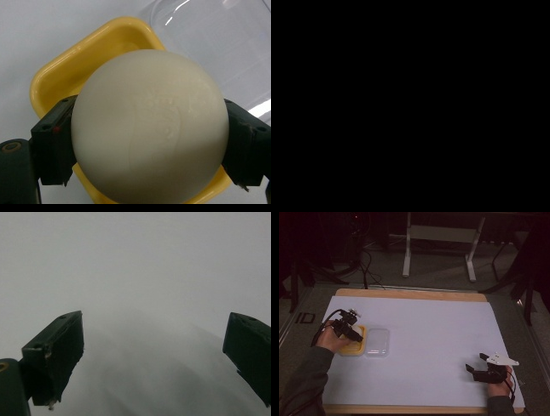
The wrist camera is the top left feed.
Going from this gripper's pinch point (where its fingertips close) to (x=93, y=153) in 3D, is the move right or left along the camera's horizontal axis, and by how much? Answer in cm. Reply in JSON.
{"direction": "left", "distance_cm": 2.1}

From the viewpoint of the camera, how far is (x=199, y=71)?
77mm

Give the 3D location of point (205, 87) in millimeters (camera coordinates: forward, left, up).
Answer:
(75, -28, 6)

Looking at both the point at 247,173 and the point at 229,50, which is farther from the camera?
the point at 229,50

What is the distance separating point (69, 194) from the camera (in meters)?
0.154

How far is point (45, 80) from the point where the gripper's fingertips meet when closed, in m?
0.067

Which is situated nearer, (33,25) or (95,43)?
(95,43)

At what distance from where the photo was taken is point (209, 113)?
74 mm

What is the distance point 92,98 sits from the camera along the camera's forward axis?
75 millimetres

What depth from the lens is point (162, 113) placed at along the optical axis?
0.070m

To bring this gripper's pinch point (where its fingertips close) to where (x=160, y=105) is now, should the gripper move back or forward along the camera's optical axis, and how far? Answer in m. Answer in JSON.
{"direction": "back", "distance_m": 0.043}

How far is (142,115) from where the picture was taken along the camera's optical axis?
0.070m

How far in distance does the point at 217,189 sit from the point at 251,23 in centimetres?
13.2

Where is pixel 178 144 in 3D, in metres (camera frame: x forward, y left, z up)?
(0.071, -0.016, -0.016)

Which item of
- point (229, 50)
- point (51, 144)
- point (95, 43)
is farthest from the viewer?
point (229, 50)

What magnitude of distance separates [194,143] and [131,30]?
8.1 centimetres

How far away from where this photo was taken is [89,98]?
7.5cm

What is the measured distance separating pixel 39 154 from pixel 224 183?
0.372ft

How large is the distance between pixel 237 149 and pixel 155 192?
3.7 cm

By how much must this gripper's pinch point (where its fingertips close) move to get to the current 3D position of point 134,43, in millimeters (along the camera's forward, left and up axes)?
(16, 5, 49)

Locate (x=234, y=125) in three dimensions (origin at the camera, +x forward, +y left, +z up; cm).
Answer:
(7.8, -4.1, -1.0)

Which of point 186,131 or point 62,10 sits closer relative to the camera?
point 186,131

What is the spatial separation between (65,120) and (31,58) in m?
0.108

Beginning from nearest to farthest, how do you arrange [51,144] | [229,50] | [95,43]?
[51,144] < [95,43] < [229,50]

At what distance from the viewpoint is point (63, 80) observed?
0.130m

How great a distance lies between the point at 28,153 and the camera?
61 mm
